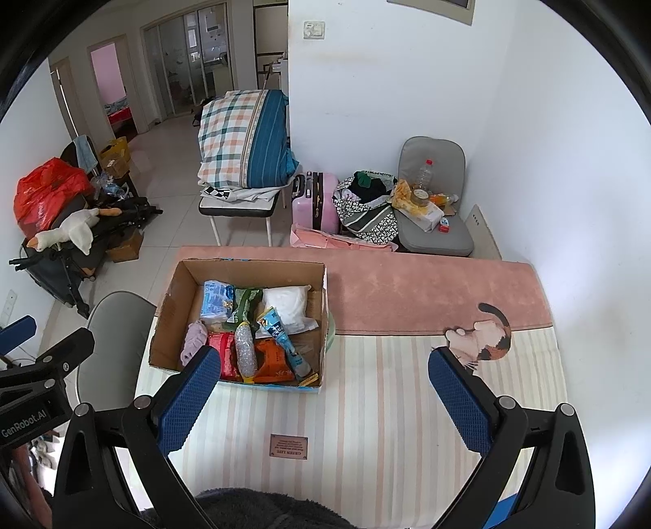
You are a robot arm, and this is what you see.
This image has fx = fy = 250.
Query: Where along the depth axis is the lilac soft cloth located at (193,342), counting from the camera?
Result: Approximately 474 millimeters.
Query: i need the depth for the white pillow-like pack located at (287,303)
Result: It's 522 millimeters away.
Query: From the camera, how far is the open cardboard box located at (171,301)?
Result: I'd say 485 millimeters.
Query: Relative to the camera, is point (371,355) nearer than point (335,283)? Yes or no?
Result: Yes.
